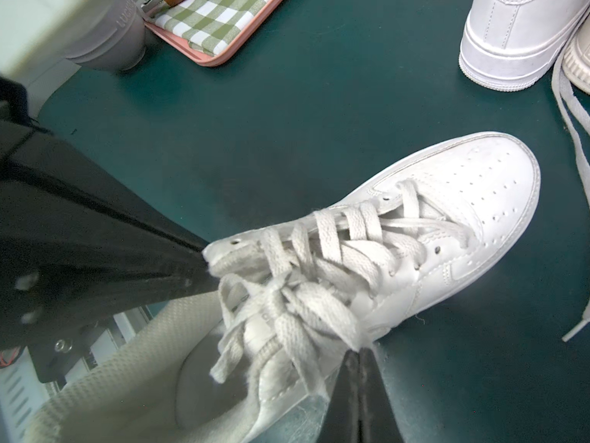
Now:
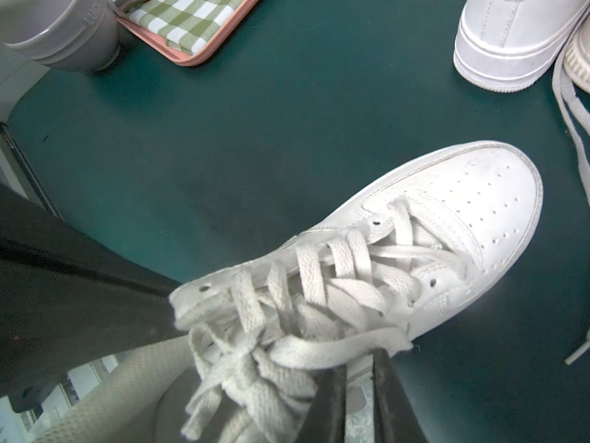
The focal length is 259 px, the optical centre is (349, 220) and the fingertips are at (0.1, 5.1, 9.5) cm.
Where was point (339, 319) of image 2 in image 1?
[353, 273]
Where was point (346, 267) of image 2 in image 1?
[359, 232]
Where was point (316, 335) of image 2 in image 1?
[334, 284]
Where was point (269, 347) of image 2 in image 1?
[294, 287]
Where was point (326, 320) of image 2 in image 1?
[342, 273]
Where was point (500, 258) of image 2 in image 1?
[500, 234]
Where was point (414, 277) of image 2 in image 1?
[420, 242]
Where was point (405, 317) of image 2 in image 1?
[412, 280]
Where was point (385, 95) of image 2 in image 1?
[394, 94]
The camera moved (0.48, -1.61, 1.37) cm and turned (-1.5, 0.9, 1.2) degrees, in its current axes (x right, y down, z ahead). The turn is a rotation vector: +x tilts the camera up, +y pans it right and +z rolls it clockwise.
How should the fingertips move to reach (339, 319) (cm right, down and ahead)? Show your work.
In image 1: (353, 273)
Lens distortion: small
Without the rotation = (353, 273) rotated by (1.5, -0.9, -1.2) degrees = (350, 266)
Disparity in y = 266 - 319 = -53 px
Pixels from centre = 266 - 220 = 46 px
Depth = (focal length · move down - pixels from centre · move ahead) / disparity = (259 · (-1.61) - 46 · 1.37) / (-53) = (-416.99 - 63.02) / (-53) = -480.01 / (-53) = 9.1 cm
Right of the camera ≈ -0.3 cm
Down from the camera ≈ 3.2 cm
From the fingertips = (right, down, depth) - fingertips = (-0.3, 3.2, 9.1) - (0.1, 5.1, 9.5) = (-0.4, -1.9, -0.4) cm
If I closed now, would that point be between the fingertips? no
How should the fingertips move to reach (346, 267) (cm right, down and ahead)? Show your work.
In image 1: (359, 232)
Lens distortion: small
Without the rotation = (359, 232) rotated by (1.5, -0.9, -1.2) degrees = (355, 225)
Disparity in y = 225 - 267 = -42 px
Pixels from centre = 225 - 220 = 5 px
Depth = (focal length · move down - pixels from centre · move ahead) / disparity = (259 · (-1.61) - 5 · 1.37) / (-42) = (-416.99 - 6.85) / (-42) = -423.84 / (-42) = 10.1 cm
Right of the camera = (x - centre x) · depth / focal length = (346 - 349) · 10.1 / 259 = -0.1 cm
Down from the camera = (y - centre y) · depth / focal length = (267 - 220) · 10.1 / 259 = 1.8 cm
From the fingertips = (right, down, depth) - fingertips = (-0.1, 1.8, 10.1) - (0.1, 5.1, 9.5) = (-0.2, -3.3, 0.6) cm
If I closed now, would that point be between the fingertips? no
